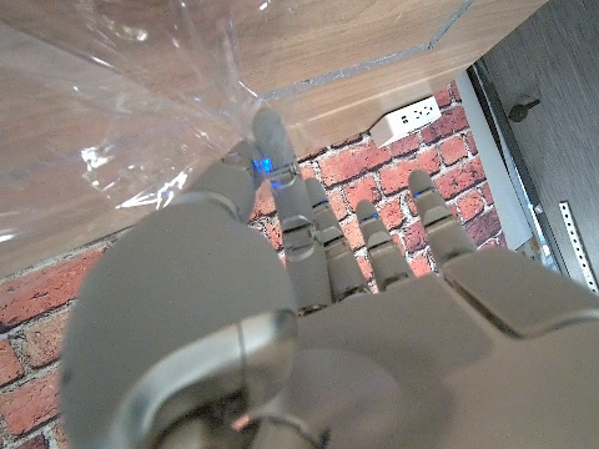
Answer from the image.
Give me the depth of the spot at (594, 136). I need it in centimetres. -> 117.9 centimetres
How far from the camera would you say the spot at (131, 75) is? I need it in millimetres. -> 183 millimetres
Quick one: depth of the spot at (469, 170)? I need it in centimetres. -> 69.7 centimetres
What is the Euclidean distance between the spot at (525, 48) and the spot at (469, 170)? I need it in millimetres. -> 1127 millimetres
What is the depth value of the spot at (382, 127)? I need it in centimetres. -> 56.5 centimetres
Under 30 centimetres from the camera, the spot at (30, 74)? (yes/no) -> Yes
